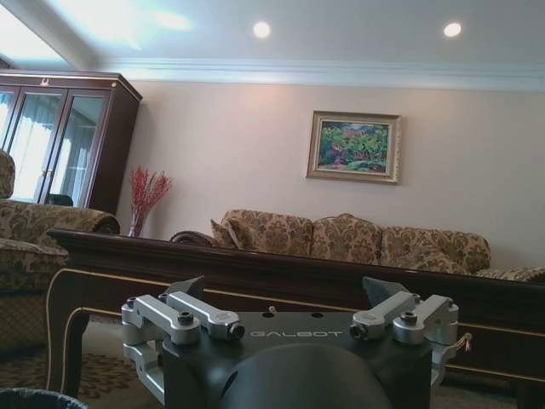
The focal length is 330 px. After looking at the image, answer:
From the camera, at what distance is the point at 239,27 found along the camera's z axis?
288.1 cm

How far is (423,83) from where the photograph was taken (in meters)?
3.025

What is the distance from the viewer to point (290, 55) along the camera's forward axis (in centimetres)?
317.0

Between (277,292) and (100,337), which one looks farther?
(100,337)

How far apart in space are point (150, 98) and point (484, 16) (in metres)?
3.001

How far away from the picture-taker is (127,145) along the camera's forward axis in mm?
3272

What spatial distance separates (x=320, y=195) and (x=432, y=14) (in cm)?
162.0

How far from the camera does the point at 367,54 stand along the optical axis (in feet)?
9.867

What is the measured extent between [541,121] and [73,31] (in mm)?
4330

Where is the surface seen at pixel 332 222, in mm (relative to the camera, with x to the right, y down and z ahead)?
(505, 127, 2626)

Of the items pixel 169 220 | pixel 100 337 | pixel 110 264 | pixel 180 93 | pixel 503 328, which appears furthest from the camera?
pixel 180 93

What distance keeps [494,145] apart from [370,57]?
4.323 ft

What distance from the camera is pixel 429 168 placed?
284.9 centimetres

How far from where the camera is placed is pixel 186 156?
3217 millimetres

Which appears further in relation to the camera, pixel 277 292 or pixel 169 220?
pixel 169 220

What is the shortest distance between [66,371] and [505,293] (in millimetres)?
1057

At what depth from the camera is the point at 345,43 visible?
2897 mm

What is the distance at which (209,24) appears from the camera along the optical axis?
9.447 ft

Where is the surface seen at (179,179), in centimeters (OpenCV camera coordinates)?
(-84.7, -26.0, 317.6)

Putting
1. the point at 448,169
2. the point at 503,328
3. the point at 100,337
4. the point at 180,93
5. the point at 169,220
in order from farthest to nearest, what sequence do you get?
the point at 180,93
the point at 169,220
the point at 448,169
the point at 100,337
the point at 503,328

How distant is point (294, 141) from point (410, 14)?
1336mm

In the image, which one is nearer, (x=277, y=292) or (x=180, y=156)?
(x=277, y=292)

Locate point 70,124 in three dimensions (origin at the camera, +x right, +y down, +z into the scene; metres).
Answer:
(-1.822, -0.754, 3.046)
